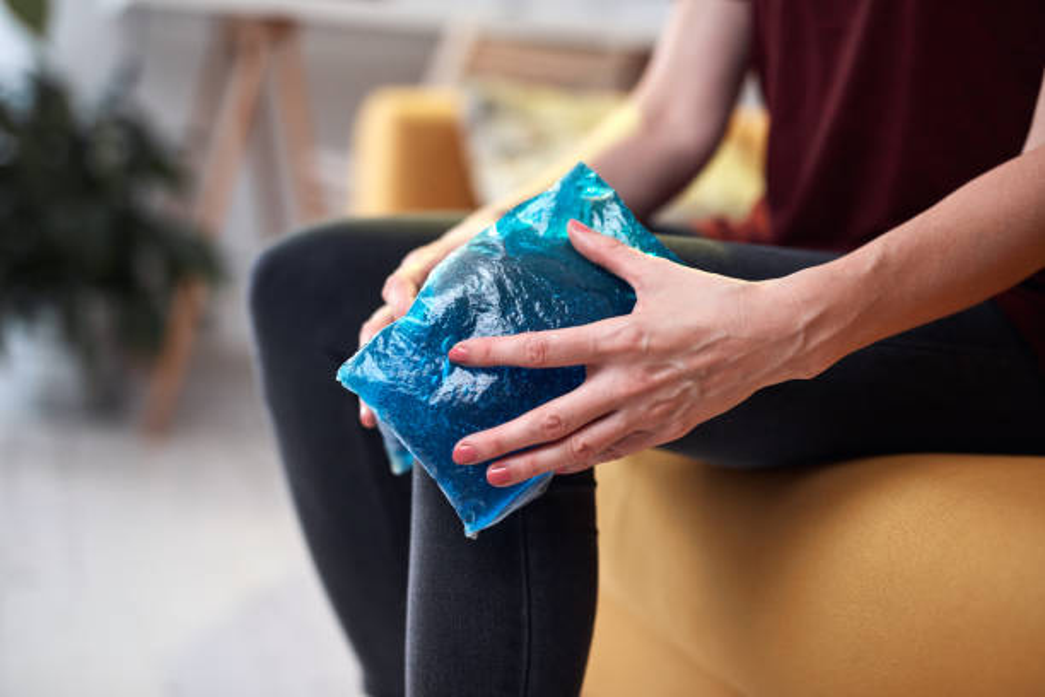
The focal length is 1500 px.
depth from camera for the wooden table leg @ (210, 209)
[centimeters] 228
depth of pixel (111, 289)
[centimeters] 218
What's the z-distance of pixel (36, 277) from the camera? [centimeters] 211
